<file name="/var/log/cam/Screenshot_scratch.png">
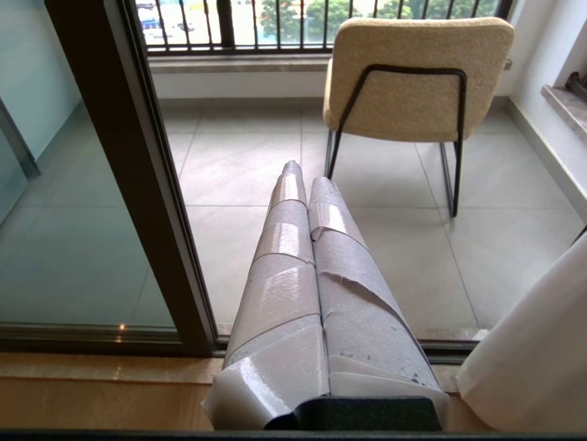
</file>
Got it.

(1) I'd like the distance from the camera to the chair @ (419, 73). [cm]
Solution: 126cm.
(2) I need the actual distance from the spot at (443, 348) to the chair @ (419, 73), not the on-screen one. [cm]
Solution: 84cm.
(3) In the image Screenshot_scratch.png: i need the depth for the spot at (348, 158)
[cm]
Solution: 200cm.
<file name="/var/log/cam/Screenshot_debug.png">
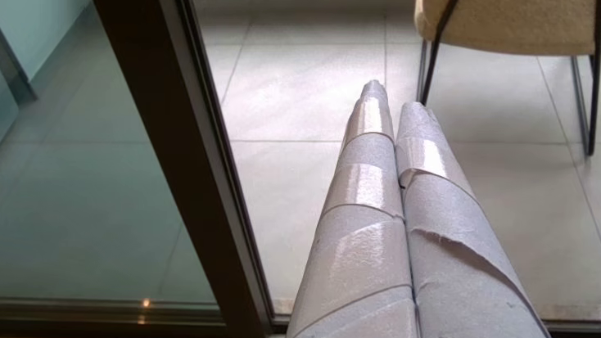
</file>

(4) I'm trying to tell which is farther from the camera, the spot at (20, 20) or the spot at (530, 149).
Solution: The spot at (530, 149).
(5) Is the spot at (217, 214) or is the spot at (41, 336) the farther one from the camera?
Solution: The spot at (41, 336).
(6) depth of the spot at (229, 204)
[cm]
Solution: 94cm.
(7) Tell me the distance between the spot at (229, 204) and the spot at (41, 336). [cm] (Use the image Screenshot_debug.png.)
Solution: 73cm.
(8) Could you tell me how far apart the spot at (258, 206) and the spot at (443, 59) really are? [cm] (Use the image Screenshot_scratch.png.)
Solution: 93cm.
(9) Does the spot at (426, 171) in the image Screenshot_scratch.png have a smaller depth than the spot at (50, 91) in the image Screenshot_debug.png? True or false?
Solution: False.
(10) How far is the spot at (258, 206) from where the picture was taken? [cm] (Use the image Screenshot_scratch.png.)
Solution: 178cm.
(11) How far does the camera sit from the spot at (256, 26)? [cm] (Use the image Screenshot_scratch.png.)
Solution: 218cm.
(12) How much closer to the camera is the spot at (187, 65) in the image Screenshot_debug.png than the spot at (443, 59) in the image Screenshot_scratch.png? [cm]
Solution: 48cm.
